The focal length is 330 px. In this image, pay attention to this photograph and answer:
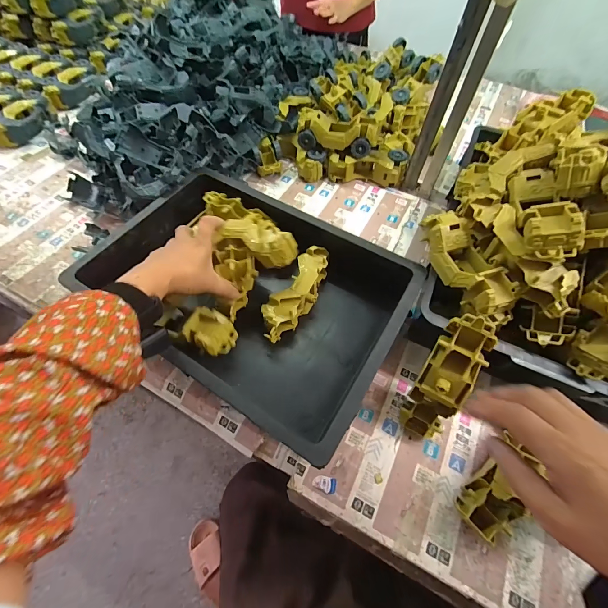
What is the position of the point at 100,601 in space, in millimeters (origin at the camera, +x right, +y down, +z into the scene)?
(-538, 783, 871)

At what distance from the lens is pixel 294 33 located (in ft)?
3.029

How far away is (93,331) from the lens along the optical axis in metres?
0.273

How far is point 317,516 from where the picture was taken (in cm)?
42.2

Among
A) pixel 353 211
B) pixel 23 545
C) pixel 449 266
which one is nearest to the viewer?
pixel 23 545

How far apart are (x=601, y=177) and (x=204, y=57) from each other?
72.2cm

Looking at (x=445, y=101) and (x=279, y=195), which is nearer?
(x=445, y=101)

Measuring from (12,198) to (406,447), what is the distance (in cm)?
88.8

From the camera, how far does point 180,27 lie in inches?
26.47

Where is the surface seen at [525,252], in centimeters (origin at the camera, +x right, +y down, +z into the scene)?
(26.2, -6.2, 39.1)

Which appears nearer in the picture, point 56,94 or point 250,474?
point 250,474

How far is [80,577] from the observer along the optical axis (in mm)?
879

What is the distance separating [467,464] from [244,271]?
397mm

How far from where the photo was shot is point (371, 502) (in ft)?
1.364

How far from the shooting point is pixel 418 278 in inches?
18.47

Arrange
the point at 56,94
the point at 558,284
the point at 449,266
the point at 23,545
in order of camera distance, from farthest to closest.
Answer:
the point at 56,94 > the point at 449,266 > the point at 558,284 > the point at 23,545

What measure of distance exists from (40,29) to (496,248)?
51.06 inches

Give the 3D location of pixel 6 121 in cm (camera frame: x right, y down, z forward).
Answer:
(-69.7, -42.9, 73.0)

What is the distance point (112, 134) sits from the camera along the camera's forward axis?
586 millimetres

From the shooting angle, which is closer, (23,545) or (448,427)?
(23,545)

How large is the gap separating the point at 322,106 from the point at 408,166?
265 millimetres

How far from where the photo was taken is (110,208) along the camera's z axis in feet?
2.063

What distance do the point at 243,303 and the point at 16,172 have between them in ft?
2.144
